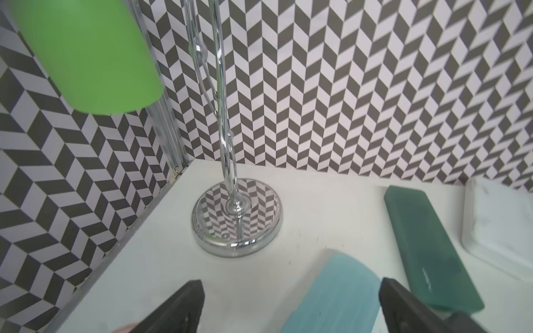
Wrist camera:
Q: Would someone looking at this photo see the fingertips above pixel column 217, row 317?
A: Yes.
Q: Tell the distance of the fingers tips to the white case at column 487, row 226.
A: The fingertips are 38.8 centimeters from the white case at column 487, row 226.
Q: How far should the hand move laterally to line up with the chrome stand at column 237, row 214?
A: Roughly 6.0 centimeters left.
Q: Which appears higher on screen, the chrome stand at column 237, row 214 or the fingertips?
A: The chrome stand at column 237, row 214 is higher in the picture.
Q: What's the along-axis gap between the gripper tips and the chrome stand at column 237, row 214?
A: I'd say 17.5 centimeters.
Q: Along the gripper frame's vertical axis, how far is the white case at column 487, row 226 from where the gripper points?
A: The up/down offset of the white case at column 487, row 226 from the tool axis, in the tool frame, is 11.3 centimeters down.
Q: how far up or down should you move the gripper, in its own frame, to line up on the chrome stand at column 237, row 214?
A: In the gripper's frame, the vertical correction needed to align with the chrome stand at column 237, row 214 is 10.2 centimeters down.
